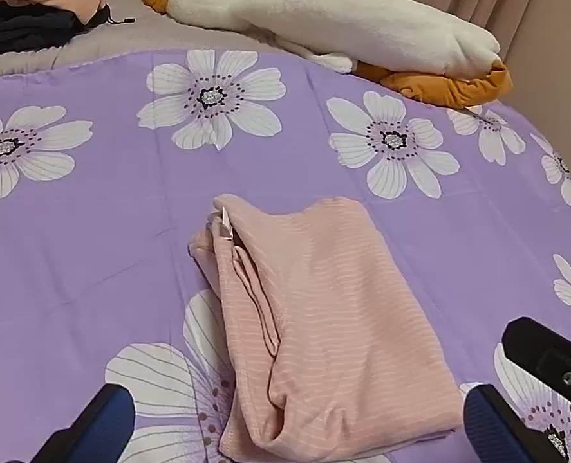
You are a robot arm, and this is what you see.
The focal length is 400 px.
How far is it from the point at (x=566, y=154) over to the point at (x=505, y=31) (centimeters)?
61.4
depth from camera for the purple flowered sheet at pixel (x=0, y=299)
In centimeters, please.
26.4
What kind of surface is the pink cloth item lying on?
A purple sheet with white flowers
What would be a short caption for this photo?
Folded pink garment on a floral sheet
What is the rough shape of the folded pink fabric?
Roughly rectangular
